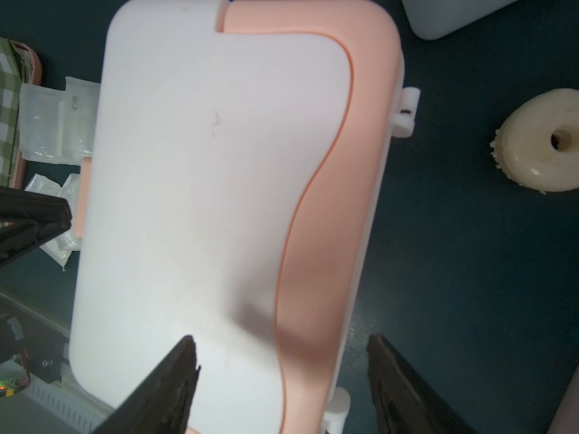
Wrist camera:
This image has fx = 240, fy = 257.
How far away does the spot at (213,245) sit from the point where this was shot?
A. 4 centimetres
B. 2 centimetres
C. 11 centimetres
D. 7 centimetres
C
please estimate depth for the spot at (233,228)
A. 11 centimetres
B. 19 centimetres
A
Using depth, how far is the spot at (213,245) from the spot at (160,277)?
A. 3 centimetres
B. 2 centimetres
A
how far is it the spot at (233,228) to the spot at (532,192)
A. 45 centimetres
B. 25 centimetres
B
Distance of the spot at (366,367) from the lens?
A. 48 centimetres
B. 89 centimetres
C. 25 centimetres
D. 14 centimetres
C
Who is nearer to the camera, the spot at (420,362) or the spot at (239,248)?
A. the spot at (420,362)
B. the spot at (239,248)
B
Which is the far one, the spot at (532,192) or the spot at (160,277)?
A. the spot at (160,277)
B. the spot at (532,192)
B
